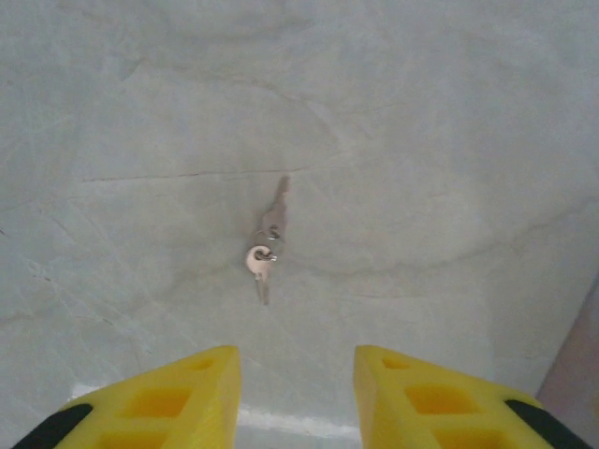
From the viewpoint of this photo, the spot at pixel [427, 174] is 19 cm away.
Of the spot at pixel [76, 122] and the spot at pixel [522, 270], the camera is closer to the spot at pixel [76, 122].
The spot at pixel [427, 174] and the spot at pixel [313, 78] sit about 8 cm from each other.
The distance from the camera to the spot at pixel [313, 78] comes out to 17 cm.
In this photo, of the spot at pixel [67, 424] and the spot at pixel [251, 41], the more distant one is the spot at pixel [251, 41].
